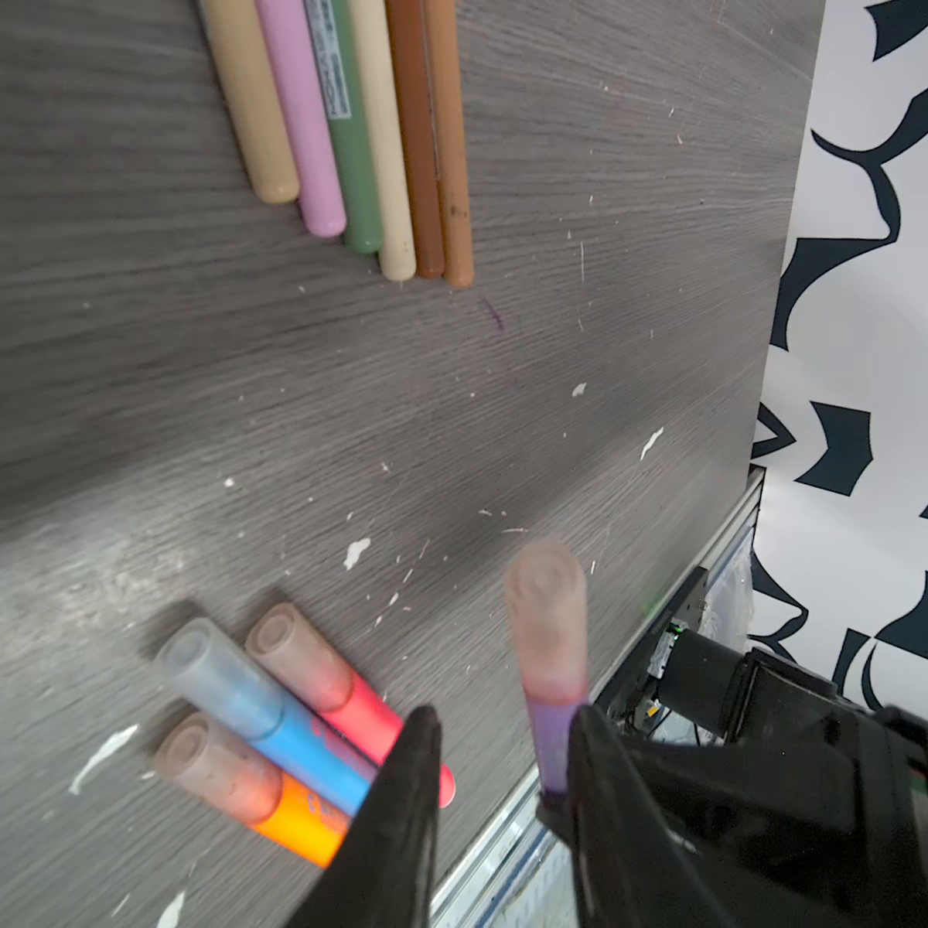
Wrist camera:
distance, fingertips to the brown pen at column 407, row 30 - 15.7 centimetres
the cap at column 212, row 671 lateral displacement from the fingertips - 7.0 centimetres left
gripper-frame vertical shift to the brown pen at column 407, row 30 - 11.7 centimetres up
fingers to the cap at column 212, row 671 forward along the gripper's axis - 3.0 centimetres
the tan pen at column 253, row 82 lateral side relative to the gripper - left
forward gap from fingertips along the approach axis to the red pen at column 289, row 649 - 4.4 centimetres
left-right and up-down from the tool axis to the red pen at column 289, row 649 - 5.7 centimetres left and 2.4 centimetres down
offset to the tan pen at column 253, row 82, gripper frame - 5.1 centimetres left, 10.2 centimetres up and 6.9 centimetres forward
